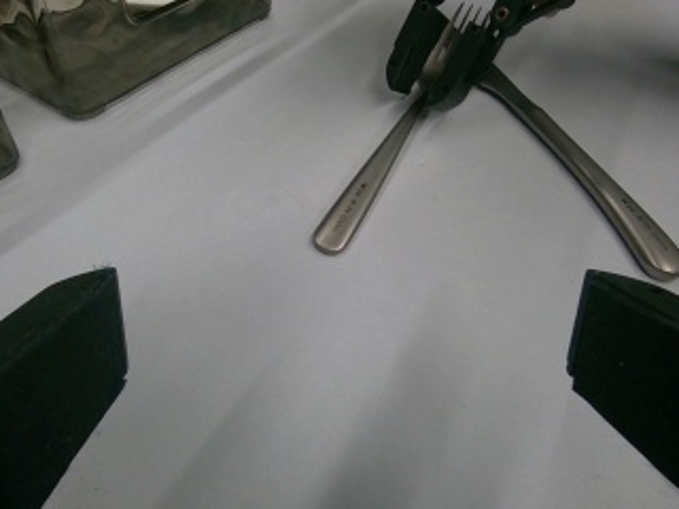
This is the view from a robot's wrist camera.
### how about the spot at pixel 340,474, is it farther than 20 cm from the camera
no

### Depth difference? the spot at pixel 436,187 vs. the spot at pixel 79,355. [centimetres] Roughly is fine. Number only.
13

### What's the range from the camera to the spot at pixel 665,259? [centimetres] Roughly is fine. Number only.
19

### Which has the lower depth value, the spot at pixel 569,196 or the spot at pixel 88,41?
spot at pixel 88,41

### I'm wondering how far the spot at pixel 340,474 is from the spot at pixel 569,196. [centimetres] Roughly is fine. Number only.
16

